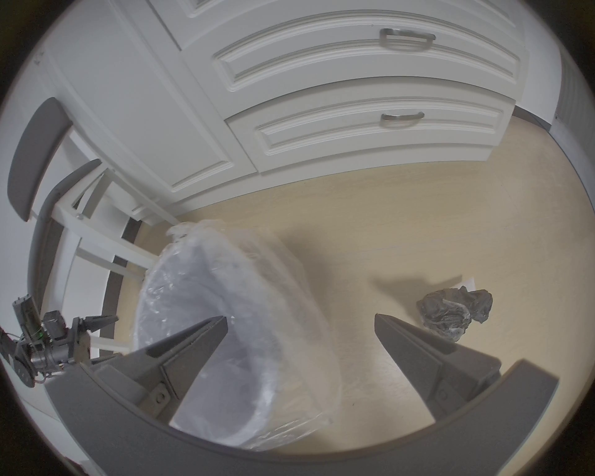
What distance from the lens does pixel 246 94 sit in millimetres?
247

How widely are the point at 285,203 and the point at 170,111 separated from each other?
39.8 centimetres

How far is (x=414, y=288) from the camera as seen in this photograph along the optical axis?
0.28m

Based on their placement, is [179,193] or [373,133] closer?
[373,133]

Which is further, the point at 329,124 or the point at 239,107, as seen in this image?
the point at 329,124

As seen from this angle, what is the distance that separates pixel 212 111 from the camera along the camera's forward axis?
0.28 meters

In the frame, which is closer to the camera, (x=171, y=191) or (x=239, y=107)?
(x=239, y=107)

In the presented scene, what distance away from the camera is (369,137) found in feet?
1.12

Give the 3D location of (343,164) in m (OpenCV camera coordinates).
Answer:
(0.135, -0.217, 0.435)

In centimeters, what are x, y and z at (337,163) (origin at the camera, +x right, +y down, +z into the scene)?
(11.8, -21.7, 43.5)

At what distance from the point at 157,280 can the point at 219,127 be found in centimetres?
35.3

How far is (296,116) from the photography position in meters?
0.31

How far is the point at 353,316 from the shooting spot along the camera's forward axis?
0.29m

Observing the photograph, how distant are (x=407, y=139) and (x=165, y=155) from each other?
67.9 centimetres

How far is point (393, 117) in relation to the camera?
27.8cm

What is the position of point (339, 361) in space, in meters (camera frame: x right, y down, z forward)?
(0.084, 0.241, 0.263)

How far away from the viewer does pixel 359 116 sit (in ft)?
0.97

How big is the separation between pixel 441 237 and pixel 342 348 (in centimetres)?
33.1

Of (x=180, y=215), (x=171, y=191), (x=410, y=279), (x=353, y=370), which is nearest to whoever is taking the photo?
(x=353, y=370)

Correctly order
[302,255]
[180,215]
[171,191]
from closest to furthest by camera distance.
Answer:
[302,255] → [171,191] → [180,215]

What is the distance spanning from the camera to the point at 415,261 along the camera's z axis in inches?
11.76

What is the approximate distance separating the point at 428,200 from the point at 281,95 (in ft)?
1.41

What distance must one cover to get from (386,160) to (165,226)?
3.190ft
